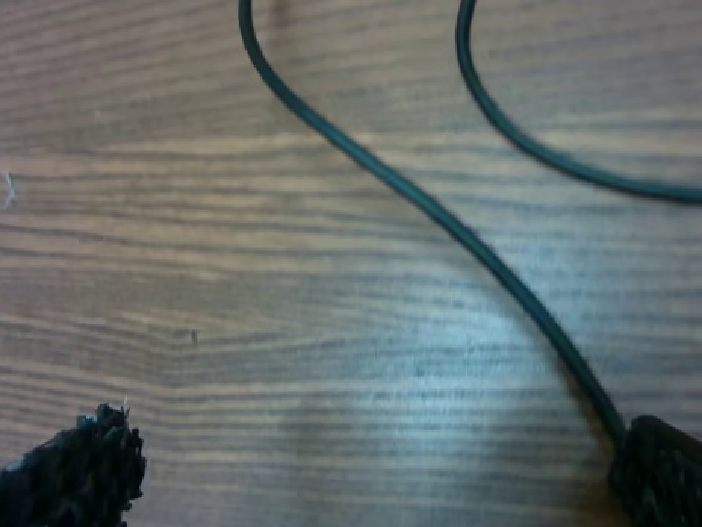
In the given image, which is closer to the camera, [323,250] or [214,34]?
[323,250]

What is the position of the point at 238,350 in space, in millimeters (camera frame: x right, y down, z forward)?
(-37, 29, 166)

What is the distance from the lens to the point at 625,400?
0.13m

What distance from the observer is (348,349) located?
0.506ft

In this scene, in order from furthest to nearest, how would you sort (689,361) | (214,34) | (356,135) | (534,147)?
(214,34) > (356,135) > (534,147) > (689,361)

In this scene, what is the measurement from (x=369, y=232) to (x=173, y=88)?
10.9 cm

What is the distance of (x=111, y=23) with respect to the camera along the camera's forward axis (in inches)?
8.97

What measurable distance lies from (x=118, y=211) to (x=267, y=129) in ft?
0.22

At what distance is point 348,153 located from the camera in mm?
137

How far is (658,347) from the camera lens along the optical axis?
5.01 inches

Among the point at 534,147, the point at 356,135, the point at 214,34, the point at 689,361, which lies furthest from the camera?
the point at 214,34

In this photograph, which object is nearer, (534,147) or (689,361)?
(689,361)

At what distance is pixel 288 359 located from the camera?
6.28 inches

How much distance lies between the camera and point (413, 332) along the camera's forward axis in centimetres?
14.9

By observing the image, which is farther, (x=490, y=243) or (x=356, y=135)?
(x=356, y=135)

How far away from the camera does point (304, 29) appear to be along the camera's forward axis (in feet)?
0.64

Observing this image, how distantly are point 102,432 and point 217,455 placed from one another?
8.0cm

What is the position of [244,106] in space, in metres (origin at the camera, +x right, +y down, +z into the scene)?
(-0.041, -0.061, 0.192)

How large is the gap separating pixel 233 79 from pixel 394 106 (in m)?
0.07

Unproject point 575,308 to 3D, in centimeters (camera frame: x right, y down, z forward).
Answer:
(6.5, 1.3, 13.7)

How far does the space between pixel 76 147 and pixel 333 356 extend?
14.6 cm

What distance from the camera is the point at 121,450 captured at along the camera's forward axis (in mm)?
91

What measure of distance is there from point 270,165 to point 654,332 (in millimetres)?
136
